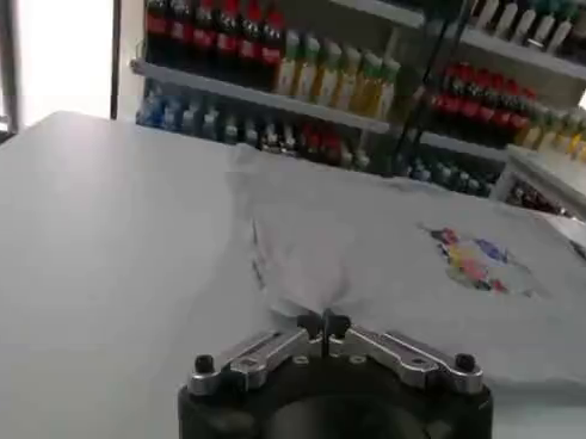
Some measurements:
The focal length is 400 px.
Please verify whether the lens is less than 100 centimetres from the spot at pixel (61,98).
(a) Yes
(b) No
(b) No
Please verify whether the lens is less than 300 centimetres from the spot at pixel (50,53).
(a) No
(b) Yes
(b) Yes
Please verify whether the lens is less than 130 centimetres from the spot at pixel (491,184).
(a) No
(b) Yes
(a) No
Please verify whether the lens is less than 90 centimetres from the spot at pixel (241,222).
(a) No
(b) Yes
(b) Yes
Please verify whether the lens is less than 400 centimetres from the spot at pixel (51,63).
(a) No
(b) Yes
(b) Yes
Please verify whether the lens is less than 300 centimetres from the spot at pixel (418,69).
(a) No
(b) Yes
(b) Yes
